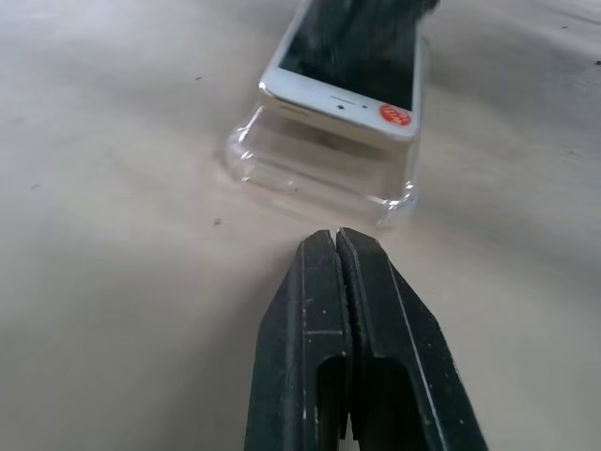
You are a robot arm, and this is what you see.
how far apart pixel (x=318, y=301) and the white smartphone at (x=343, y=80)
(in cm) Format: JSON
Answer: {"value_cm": 8.3}
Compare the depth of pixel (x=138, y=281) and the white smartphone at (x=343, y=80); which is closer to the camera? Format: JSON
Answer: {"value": "pixel (x=138, y=281)"}
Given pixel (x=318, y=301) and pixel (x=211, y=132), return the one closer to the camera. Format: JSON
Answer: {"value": "pixel (x=318, y=301)"}
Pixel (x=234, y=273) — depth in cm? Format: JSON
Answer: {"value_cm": 9.5}
